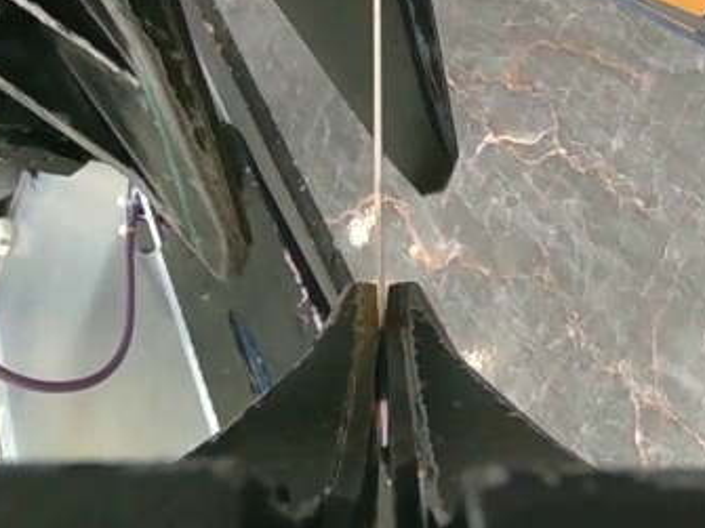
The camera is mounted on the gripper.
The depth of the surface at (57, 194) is 86.7 centimeters.
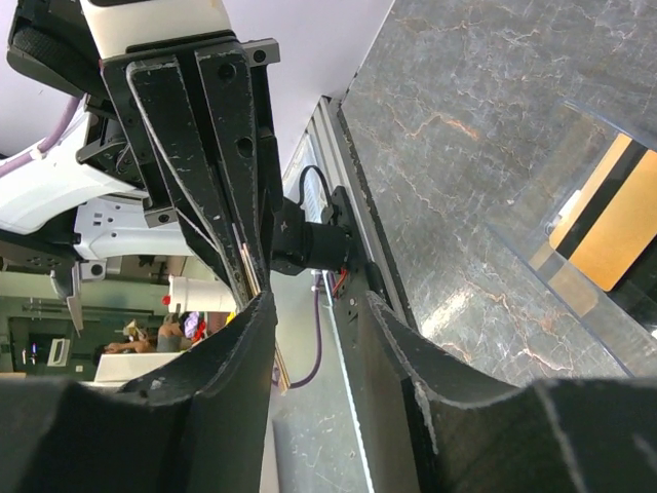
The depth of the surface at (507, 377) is 35.5 centimeters.
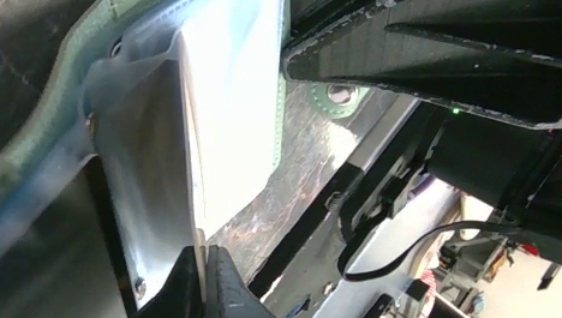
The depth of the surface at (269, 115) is 17.5 centimeters.
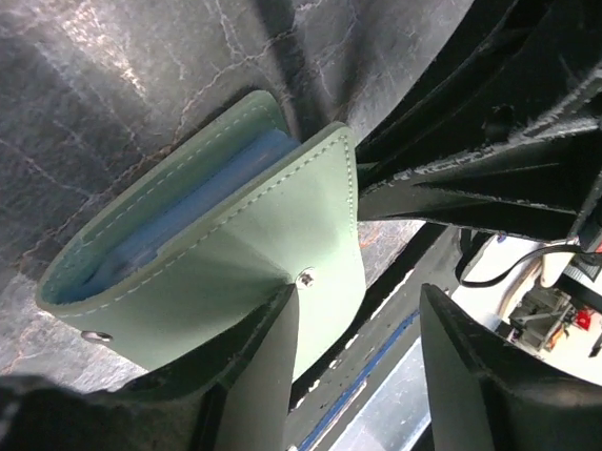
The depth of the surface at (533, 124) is 8.8 centimeters.
